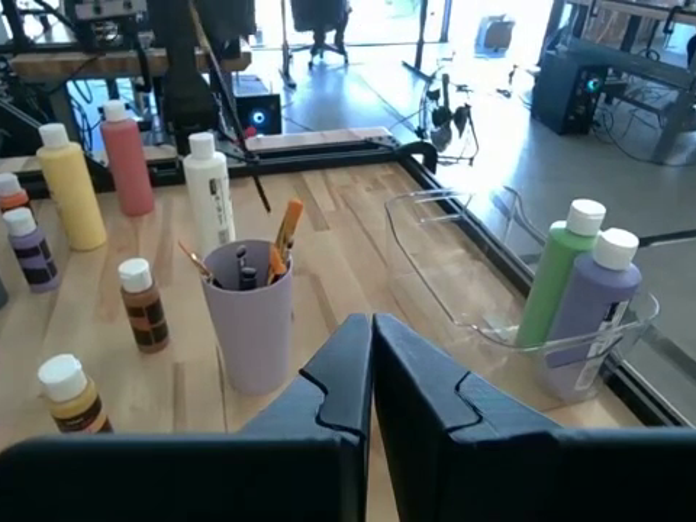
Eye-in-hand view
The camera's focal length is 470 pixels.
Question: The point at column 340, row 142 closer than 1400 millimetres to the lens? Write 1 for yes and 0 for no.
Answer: 1

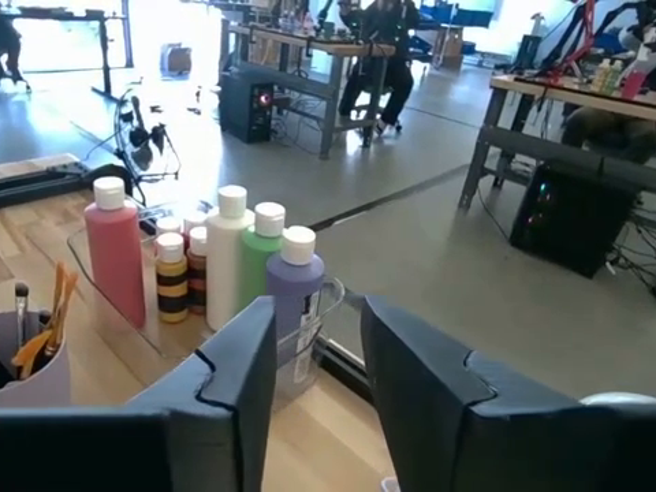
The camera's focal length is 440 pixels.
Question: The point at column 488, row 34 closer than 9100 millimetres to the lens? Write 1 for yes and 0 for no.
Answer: 1

